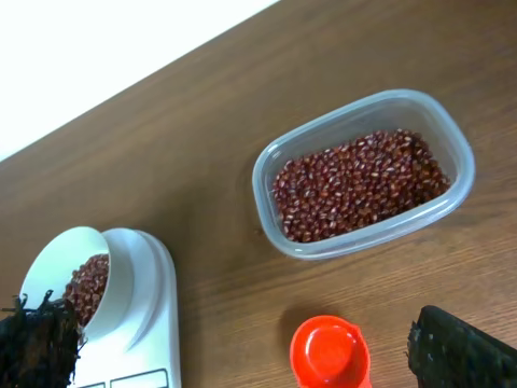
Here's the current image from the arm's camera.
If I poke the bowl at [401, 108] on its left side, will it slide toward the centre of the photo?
No.

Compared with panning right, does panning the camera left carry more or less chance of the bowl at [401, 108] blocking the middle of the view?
Less.

